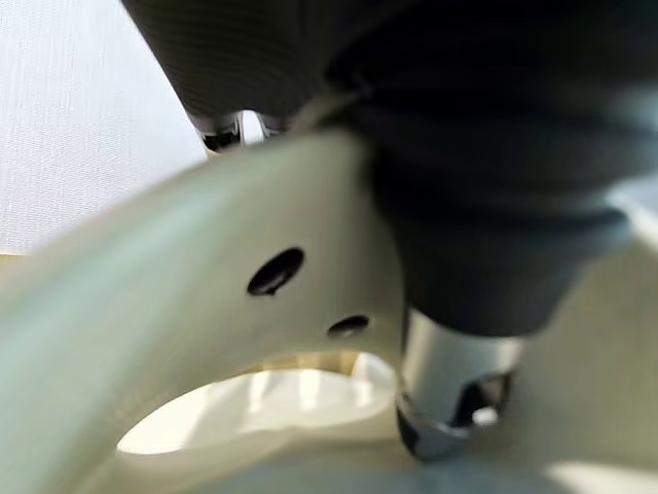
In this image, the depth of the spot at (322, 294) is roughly 3 inches.
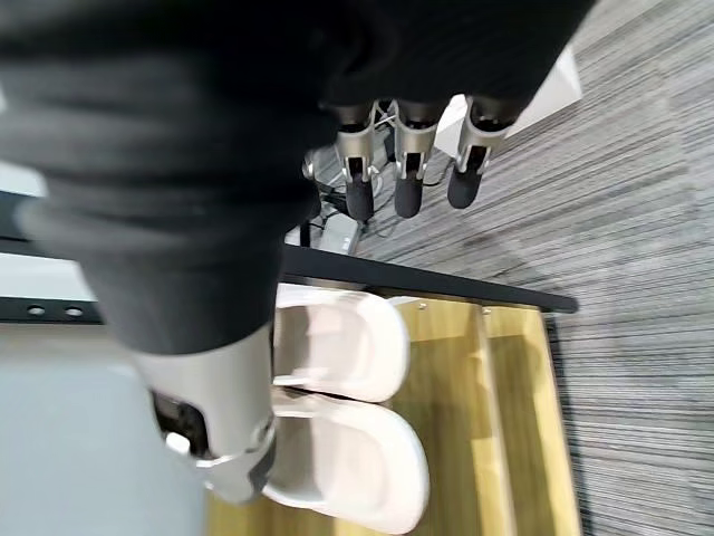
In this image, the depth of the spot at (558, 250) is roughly 25 inches.
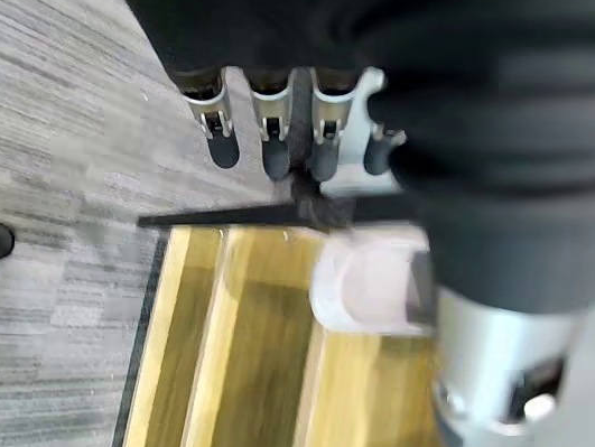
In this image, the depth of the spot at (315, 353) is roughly 12 inches.
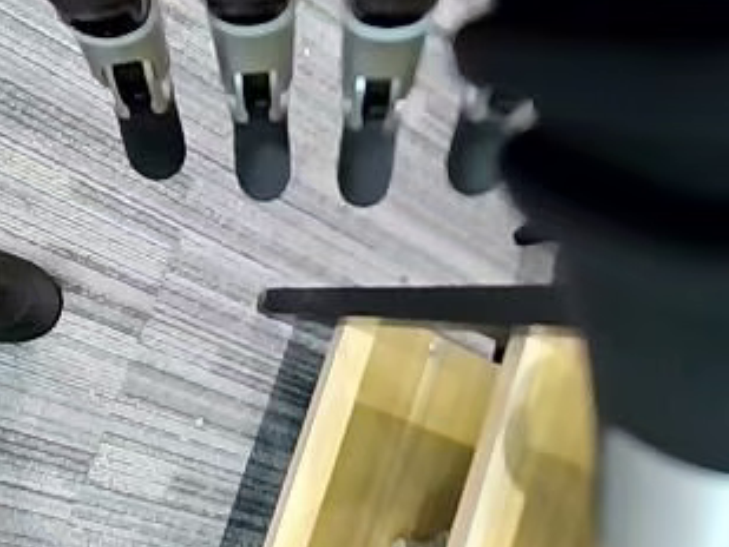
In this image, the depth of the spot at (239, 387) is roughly 25 inches.
